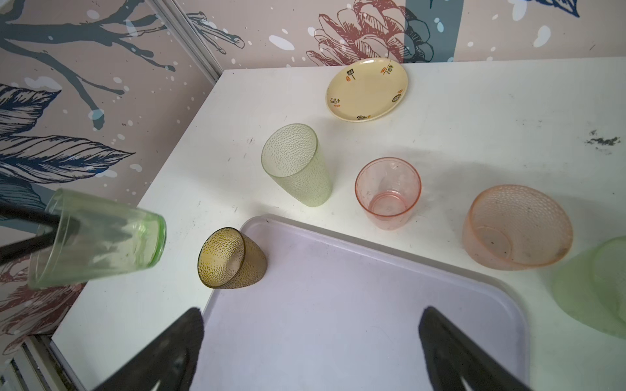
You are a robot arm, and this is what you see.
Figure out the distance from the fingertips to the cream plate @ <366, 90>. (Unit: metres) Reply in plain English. Straight-line range from the fingertips to the cream plate @ <366, 90>: 0.426 metres.
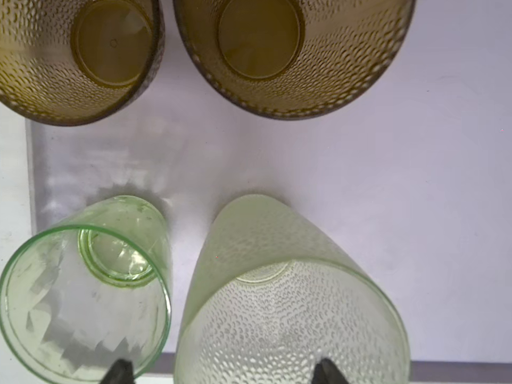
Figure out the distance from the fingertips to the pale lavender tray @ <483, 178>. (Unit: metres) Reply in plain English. Straight-line range from the fingertips to the pale lavender tray @ <483, 178>: 0.214 metres.
